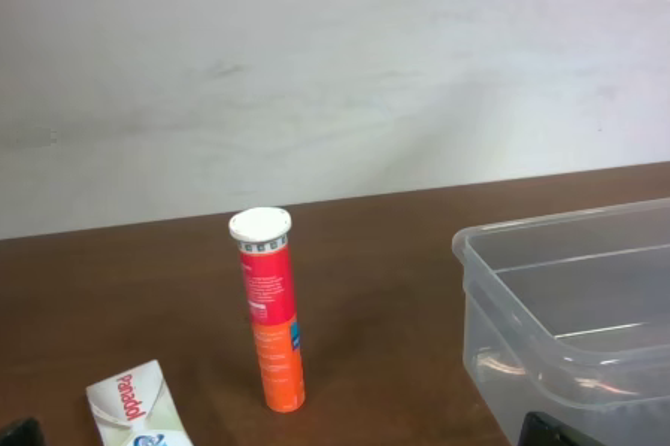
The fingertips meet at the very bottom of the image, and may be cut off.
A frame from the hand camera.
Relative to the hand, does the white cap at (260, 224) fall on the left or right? Left
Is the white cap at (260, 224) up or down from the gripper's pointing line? Down
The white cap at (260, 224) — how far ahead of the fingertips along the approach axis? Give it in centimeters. 18.0 cm
